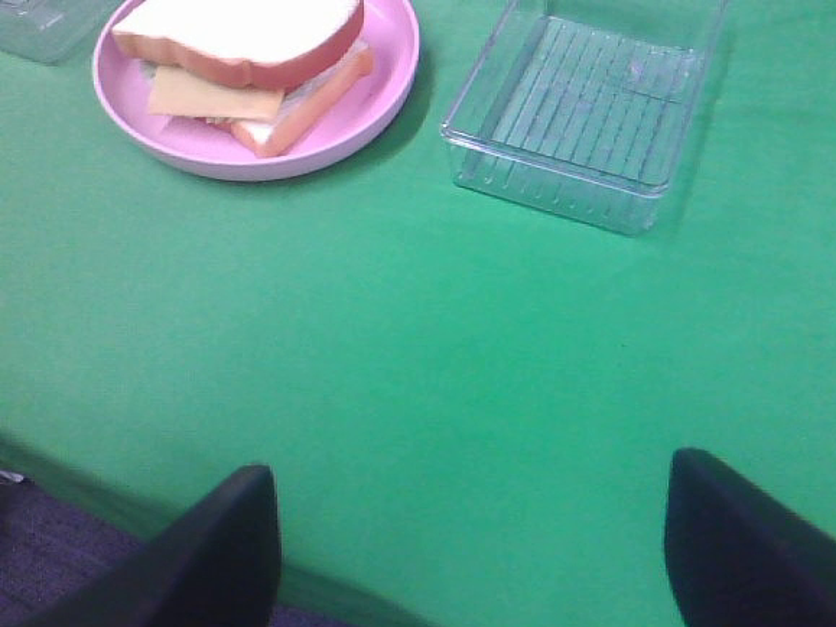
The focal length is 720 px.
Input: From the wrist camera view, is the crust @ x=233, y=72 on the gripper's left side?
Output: Yes
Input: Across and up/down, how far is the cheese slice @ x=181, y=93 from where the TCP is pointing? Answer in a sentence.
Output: Aligning the claw with the cheese slice @ x=181, y=93 in the gripper frame takes 16.6 centimeters to the left and 4.4 centimeters up.
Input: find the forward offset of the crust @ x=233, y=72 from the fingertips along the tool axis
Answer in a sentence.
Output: Depth-wise, along the approach, the crust @ x=233, y=72 lies in front of the fingers by 34.9 centimeters.
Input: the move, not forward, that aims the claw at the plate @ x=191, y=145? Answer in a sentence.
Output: The end effector points straight at the plate after shifting 16.1 centimeters to the left and 1.3 centimeters up.
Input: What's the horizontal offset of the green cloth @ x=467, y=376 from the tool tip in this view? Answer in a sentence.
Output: The left/right displacement of the green cloth relative to the tool tip is 0.8 centimeters to the right.
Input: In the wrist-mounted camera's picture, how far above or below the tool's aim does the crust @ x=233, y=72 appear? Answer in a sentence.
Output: The gripper's vertical error to the crust @ x=233, y=72, expressed in its own frame, is 5.6 centimeters up.
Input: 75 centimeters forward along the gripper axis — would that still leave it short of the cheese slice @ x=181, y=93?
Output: No
